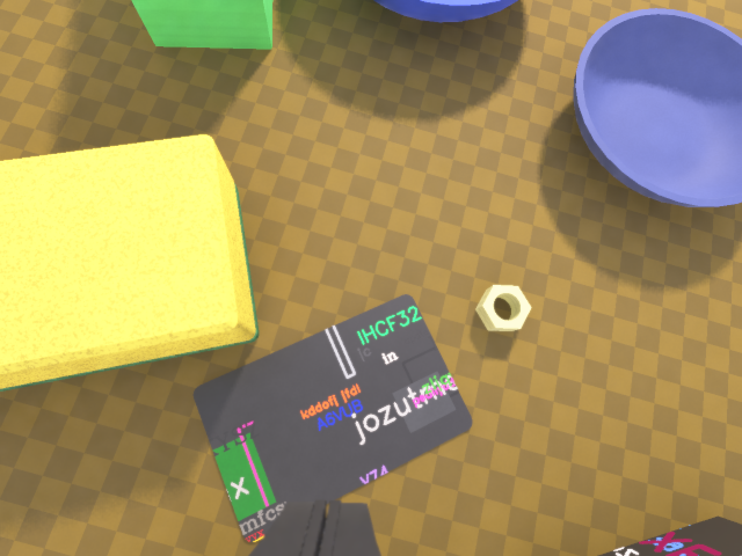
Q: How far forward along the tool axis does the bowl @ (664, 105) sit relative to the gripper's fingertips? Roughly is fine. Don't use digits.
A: One hundred thirteen millimetres
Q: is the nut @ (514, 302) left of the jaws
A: No
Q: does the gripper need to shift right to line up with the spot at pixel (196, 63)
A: No
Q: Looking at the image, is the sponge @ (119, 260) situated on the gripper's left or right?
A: Left
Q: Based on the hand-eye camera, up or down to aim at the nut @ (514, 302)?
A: Up
